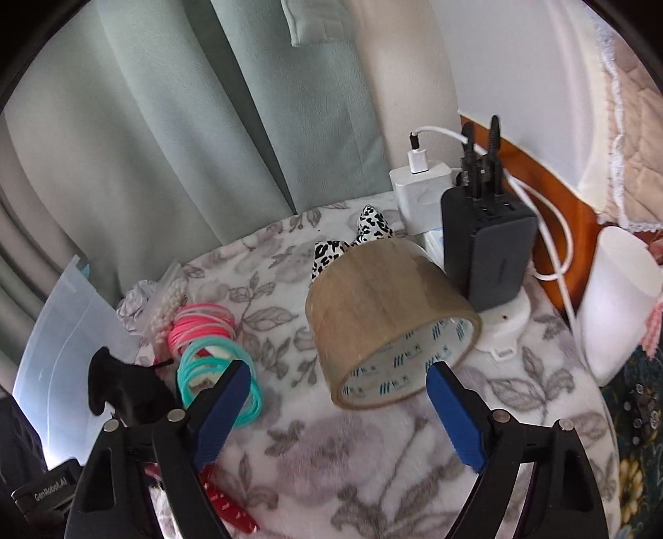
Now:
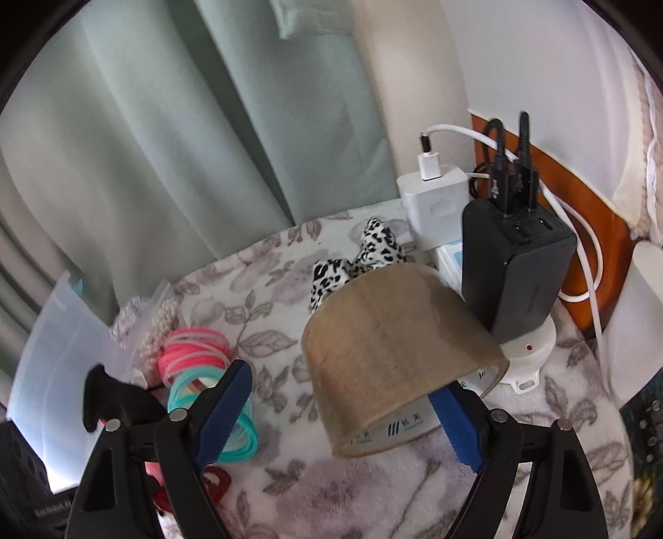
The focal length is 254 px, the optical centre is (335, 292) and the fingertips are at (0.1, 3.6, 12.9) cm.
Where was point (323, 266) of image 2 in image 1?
[323, 246]
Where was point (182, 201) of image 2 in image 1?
[193, 190]
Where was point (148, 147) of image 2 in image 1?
[162, 139]
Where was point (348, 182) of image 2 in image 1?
[346, 175]
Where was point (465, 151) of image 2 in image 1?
[454, 150]
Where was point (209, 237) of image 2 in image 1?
[216, 224]
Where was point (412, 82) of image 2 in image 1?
[406, 86]
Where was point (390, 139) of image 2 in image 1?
[386, 138]
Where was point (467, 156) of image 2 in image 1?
[455, 154]
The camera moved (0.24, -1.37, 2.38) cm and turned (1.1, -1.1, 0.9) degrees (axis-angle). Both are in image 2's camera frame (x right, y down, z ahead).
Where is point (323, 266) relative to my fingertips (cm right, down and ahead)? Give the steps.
Same point in image 1: (323, 246)
Lens distortion: small
Without the rotation = (323, 246) rotated by (-1.1, 1.1, -0.9) degrees = (327, 251)
Parallax in y = 251 - 266 = -15 px
Pixels from centre = 251 - 292 = -41 px
Depth = (focal length · move down - pixels from centre · move ahead) / parallax = (254 · (-1.37) - (-41) · 2.38) / (-15) = (-347.98 - (-97.58)) / (-15) = -250.4 / (-15) = 16.7 cm
Right of the camera = (x - centre x) · depth / focal length = (323 - 335) · 16.7 / 254 = -0.8 cm
Down from the camera = (y - centre y) · depth / focal length = (266 - 292) · 16.7 / 254 = -1.7 cm
Offset = (right, down, depth) - fingertips = (-0.8, -1.7, 16.7) - (0.1, 3.6, 12.9) = (-0.9, -5.3, 3.8) cm
Would closing now pinch that exact spot? no
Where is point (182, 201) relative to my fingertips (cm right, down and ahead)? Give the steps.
Same point in image 1: (193, 190)
Lens distortion: large, but it mostly cancels out here
Without the rotation = (193, 190) rotated by (-1.1, 1.1, -0.9) degrees = (199, 199)
Parallax in x = 199 - 182 = 17 px
Pixels from centre = 199 - 335 = -136 px
Depth = (focal length · move right - pixels from centre · move ahead) / parallax = (254 · 0.24 - (-136) · 2.38) / 17 = (60.96 - (-323.68)) / 17 = 384.64 / 17 = 22.6 cm
Right of the camera ≈ -16.5 cm
Down from the camera ≈ -9.8 cm
Offset = (right, down, depth) - fingertips = (-16.5, -9.8, 22.6) - (0.1, 3.6, 12.9) = (-16.6, -13.4, 9.7) cm
Would closing now pinch that exact spot? no
